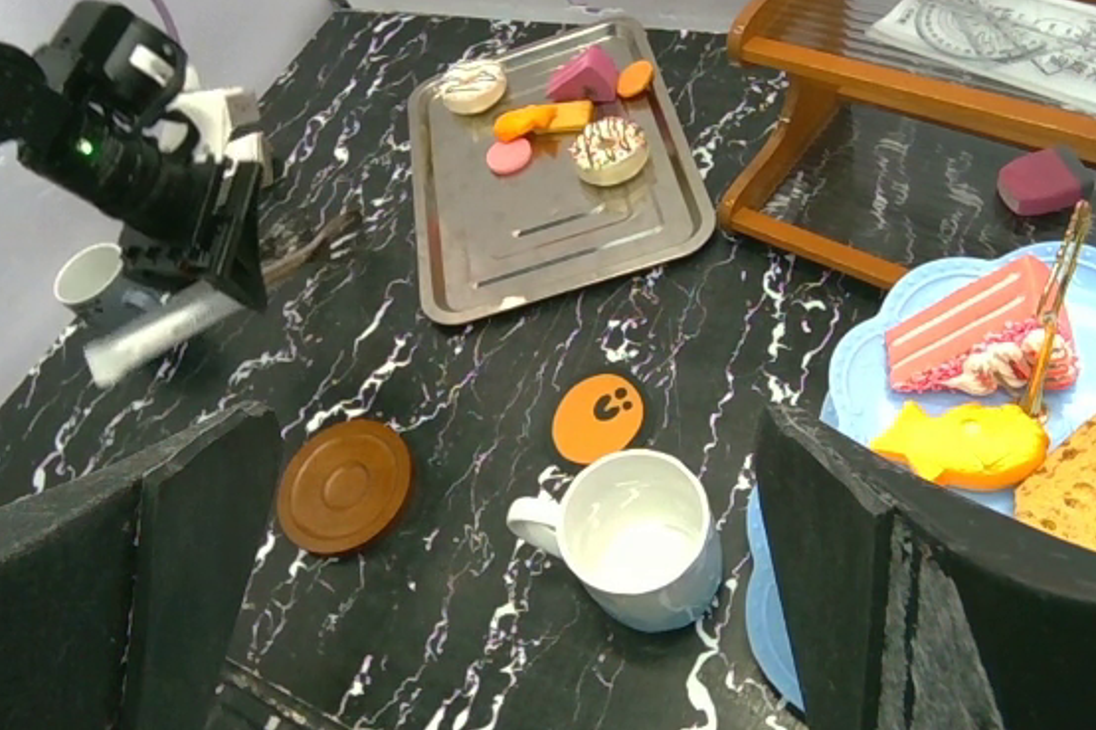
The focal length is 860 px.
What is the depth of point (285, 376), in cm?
74.8
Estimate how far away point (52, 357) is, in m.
0.852
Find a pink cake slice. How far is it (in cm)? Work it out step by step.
Position in the image: (586, 82)
Opposite edges: (554, 74), (618, 74)
Size in pixels = 618 - 554 = 64 px
Actual size ≈ 6.2 cm
Depth = focal length * actual size / size in pixels = 860 * 6.2 / 64 = 83.3 cm
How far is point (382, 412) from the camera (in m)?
0.695
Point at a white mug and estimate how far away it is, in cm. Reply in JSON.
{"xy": [626, 527], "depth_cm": 52.7}
